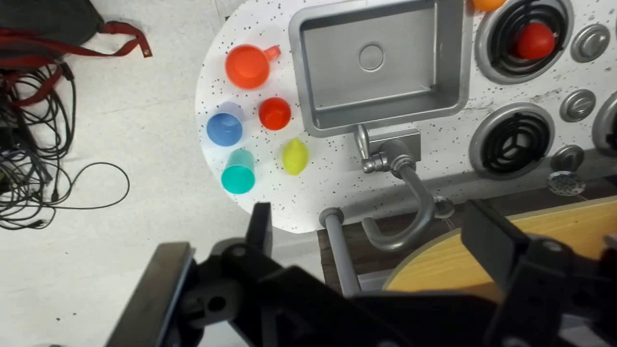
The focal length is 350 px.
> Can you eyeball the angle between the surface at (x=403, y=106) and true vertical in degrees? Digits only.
9
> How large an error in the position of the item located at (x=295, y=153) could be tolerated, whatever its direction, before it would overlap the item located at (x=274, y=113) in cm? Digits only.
2.7
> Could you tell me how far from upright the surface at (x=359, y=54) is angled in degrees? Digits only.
87
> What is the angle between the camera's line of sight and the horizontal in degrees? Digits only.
64
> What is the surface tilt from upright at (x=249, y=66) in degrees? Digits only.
86
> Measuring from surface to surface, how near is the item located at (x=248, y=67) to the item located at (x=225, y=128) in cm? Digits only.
3.2
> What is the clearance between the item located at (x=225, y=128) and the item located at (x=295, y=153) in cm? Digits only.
7.0
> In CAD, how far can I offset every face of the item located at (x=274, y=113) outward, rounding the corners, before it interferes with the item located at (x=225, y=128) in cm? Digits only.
2.2
